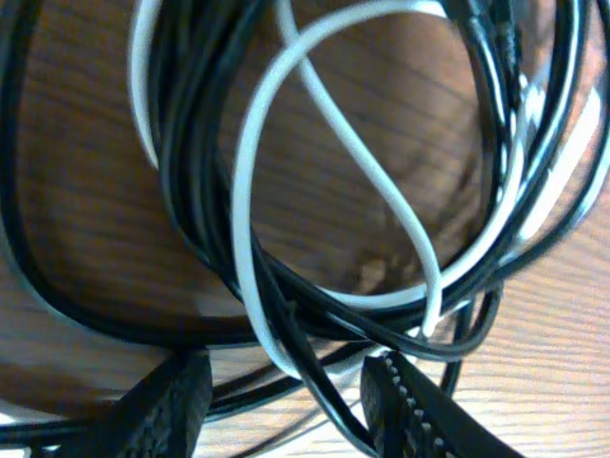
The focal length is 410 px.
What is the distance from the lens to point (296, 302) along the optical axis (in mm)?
97

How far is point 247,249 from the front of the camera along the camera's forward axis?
81mm

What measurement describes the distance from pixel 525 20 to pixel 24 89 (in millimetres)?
122

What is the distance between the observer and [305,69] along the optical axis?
0.276 ft

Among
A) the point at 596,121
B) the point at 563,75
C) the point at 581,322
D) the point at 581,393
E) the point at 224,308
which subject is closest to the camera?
the point at 224,308

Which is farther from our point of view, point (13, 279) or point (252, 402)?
point (252, 402)

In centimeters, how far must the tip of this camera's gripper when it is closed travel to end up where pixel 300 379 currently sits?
1.1

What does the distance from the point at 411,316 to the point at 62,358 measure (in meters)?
0.086

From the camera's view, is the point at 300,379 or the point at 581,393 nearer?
the point at 300,379

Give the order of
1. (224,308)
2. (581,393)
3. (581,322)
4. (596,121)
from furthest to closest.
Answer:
(581,393) > (581,322) > (596,121) > (224,308)

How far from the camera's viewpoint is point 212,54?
0.241 feet

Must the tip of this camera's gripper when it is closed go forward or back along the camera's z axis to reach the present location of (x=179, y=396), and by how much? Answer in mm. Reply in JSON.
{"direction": "back", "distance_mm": 24}

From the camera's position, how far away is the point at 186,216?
0.081 m

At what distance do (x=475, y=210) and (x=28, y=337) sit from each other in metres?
0.119

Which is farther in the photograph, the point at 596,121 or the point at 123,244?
the point at 596,121

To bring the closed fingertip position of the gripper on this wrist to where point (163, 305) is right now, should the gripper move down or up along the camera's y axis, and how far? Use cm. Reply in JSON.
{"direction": "up", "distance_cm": 1.7}

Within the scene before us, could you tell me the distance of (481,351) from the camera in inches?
5.87

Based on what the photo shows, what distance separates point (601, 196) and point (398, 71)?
109 millimetres

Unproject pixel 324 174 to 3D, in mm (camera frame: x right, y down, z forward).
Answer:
(4, -13, 97)

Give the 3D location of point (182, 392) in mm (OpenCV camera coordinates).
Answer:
(-23, 31, 76)

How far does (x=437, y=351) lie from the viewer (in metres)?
0.119

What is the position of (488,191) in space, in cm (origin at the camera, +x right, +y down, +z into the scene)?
(5.5, -1.1, 12.7)

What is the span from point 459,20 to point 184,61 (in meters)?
0.068

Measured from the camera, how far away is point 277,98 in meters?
0.087

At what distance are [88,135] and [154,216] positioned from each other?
0.019m

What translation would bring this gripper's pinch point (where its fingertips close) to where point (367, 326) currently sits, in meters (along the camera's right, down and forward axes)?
(0.021, -0.010, 0.009)

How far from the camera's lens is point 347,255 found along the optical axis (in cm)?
10.8
